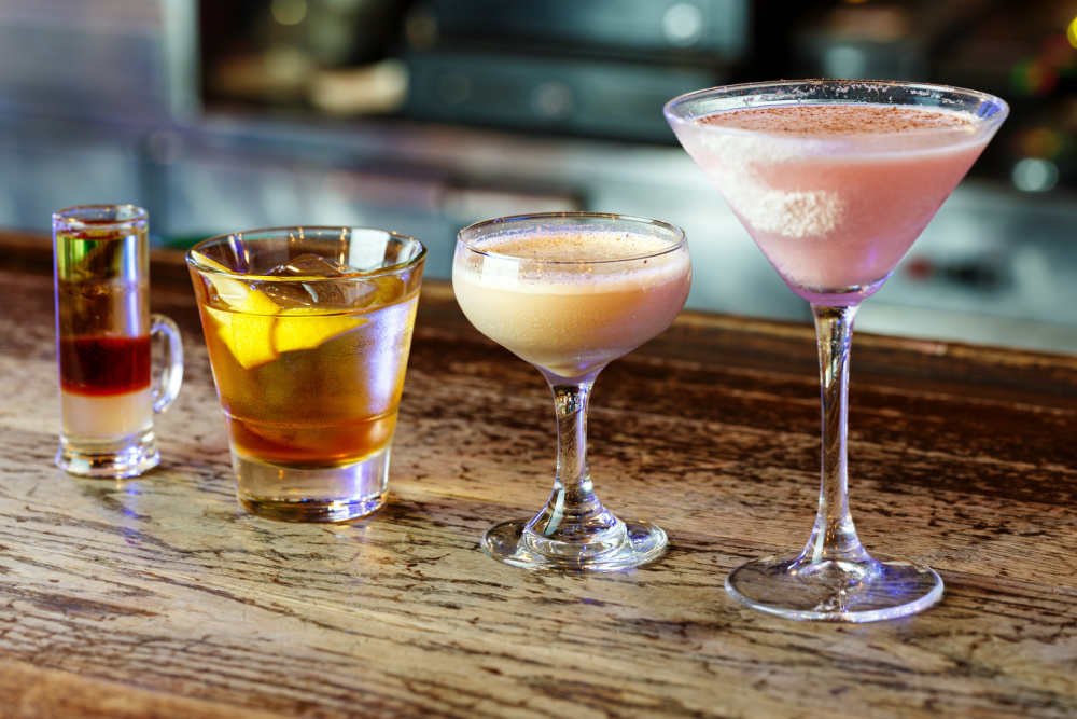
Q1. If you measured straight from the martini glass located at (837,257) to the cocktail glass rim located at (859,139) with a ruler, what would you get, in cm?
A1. About 5.3 cm.

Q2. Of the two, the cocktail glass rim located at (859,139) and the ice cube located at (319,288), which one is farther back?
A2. The more distant is the ice cube.

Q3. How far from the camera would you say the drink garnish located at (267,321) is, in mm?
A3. That's 704 mm.

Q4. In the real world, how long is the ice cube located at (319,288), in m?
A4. Roughly 0.040 m.

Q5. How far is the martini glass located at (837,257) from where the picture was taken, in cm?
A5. Roughly 64.3 cm from the viewpoint.

